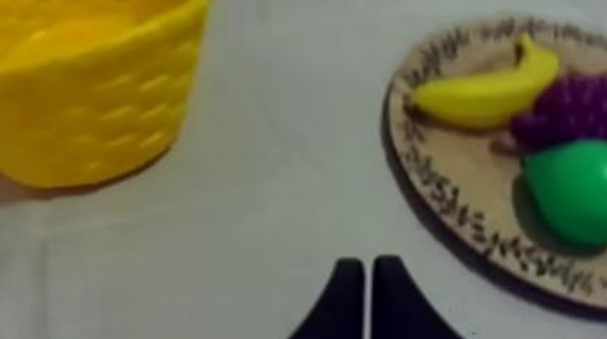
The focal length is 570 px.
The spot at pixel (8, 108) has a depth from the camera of 28.3 cm.
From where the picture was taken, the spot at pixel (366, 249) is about 34.0 cm away.
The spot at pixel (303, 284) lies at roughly 32.1 cm from the camera.
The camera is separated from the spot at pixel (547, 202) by 32.6 cm.
